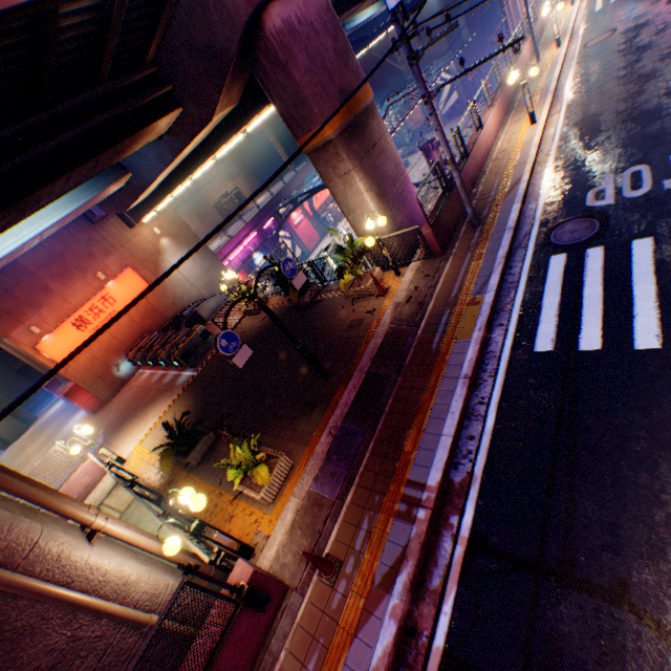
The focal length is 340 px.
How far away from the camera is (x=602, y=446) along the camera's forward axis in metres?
5.13

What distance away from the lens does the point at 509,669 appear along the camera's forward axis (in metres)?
4.08

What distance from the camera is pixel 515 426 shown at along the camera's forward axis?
6.07 metres

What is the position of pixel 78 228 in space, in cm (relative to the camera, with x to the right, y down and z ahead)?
(-1486, -621, 1938)

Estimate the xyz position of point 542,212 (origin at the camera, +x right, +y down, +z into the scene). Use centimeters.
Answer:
(618, -367, 1001)

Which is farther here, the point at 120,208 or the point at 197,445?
the point at 120,208

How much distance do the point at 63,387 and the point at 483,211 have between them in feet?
79.4

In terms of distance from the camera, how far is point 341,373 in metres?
9.34

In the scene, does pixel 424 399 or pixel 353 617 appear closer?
pixel 353 617

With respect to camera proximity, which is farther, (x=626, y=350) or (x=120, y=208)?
(x=120, y=208)

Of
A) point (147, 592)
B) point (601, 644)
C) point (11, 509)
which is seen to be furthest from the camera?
point (147, 592)

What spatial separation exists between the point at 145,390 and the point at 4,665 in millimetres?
14481

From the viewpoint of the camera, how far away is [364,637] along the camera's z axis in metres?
4.93

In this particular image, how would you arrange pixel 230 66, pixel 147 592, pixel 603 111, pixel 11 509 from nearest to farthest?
1. pixel 11 509
2. pixel 147 592
3. pixel 230 66
4. pixel 603 111

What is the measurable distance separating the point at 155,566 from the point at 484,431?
6746 mm

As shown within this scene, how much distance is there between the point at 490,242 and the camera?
10.0 meters

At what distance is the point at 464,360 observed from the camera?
748cm

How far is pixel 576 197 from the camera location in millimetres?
9617

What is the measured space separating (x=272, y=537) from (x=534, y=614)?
4583 mm

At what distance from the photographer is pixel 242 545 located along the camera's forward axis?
6656 mm

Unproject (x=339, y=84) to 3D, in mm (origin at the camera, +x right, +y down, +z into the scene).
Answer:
(110, -7525, 10055)

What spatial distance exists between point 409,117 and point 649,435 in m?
52.1

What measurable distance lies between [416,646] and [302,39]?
13.2 metres
